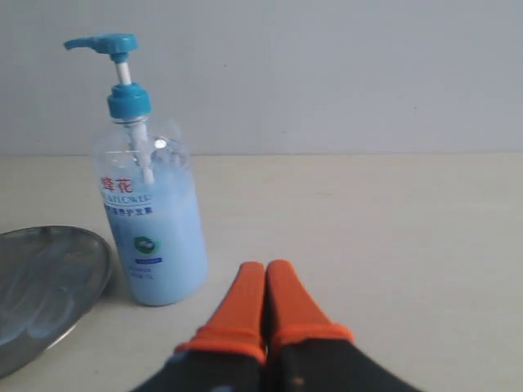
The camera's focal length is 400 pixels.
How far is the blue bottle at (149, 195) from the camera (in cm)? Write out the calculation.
True size ≈ 25.7 cm
Opposite edges: (110, 34), (176, 301)
Size in pixels = √((176 − 110)² + (301 − 34)²) = 275 px
Distance from the camera = focal length × true size / size in pixels = 400 × 25.7 / 275 = 37.4 cm
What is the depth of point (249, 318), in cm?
8.5
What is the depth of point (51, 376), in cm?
35.1
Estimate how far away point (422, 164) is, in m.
0.63
